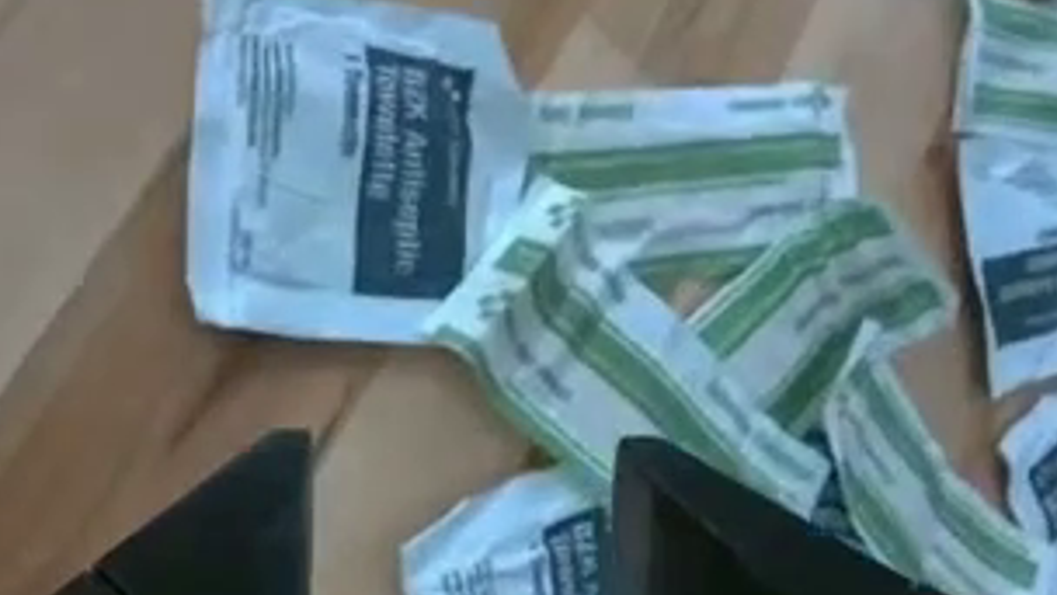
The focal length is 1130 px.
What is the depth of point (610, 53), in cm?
19.6
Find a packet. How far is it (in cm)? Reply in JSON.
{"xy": [356, 102], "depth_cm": 16.8}
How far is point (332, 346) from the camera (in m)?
0.17
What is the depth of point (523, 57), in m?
0.19
